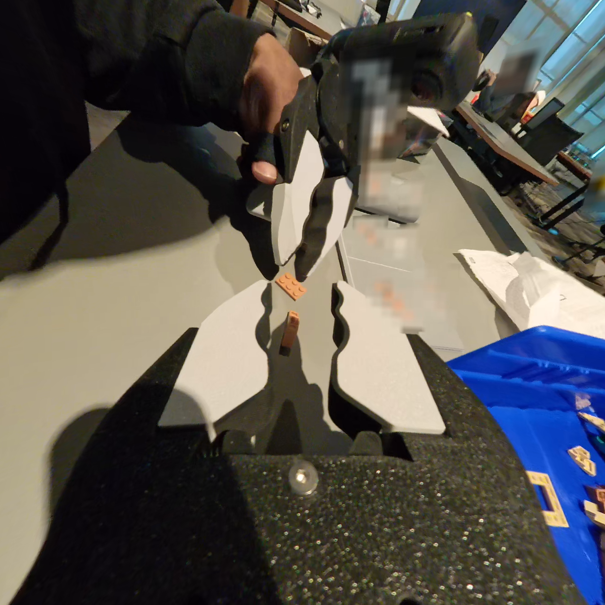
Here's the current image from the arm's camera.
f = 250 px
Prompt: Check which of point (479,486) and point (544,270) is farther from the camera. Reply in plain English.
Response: Between point (479,486) and point (544,270), the more distant from the lens is point (544,270).

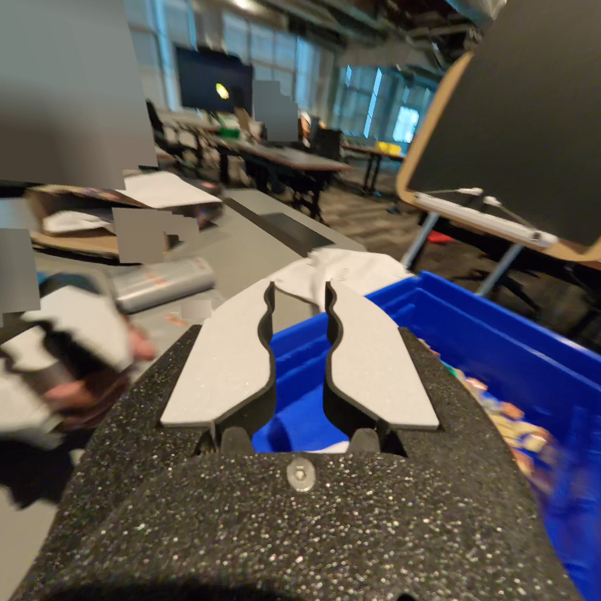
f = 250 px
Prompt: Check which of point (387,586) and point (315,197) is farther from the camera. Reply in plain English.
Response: Between point (387,586) and point (315,197), the more distant from the lens is point (315,197).

